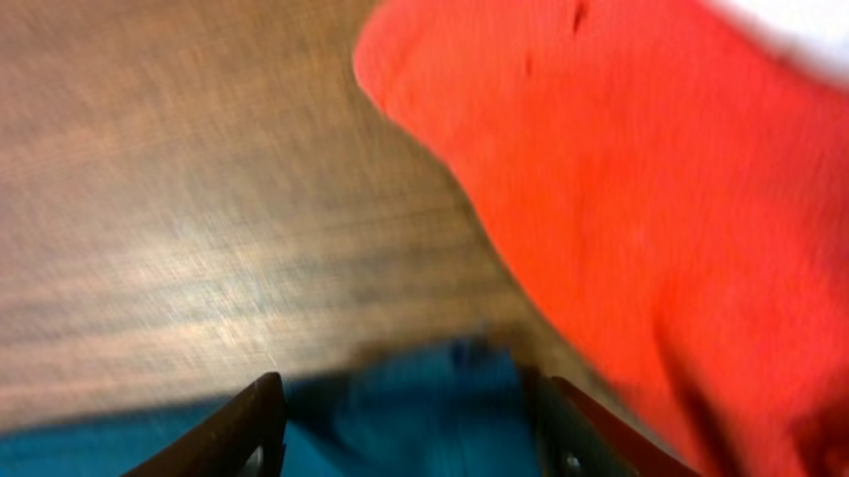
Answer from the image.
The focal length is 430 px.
Prompt: What vertical correction in the tool frame aligns the tool tip with the blue cloth seen at x=417, y=416?
Response: 1.4 cm down.

Prompt: distance camera the blue cloth seen at x=417, y=416
Response: Approximately 10.7 cm.

